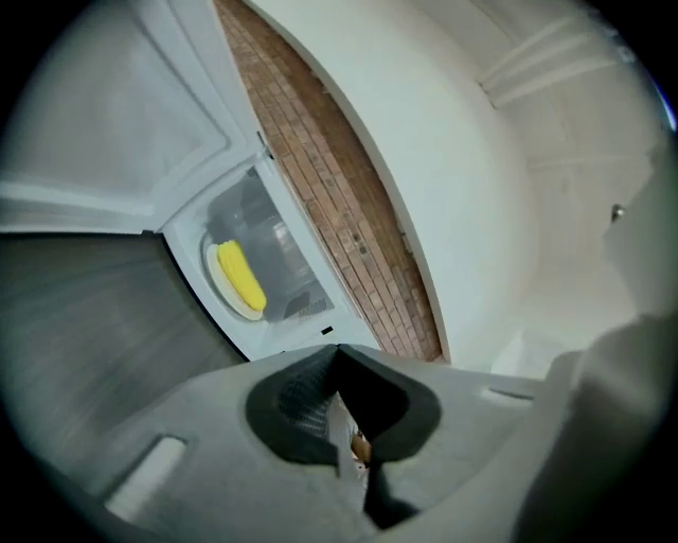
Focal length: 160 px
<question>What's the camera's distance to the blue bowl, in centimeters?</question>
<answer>blue bowl not found</answer>
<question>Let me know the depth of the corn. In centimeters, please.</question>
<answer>28.5</answer>
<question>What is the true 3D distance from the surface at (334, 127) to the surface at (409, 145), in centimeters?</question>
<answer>36.7</answer>
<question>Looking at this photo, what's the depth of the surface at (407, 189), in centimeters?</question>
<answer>61.8</answer>
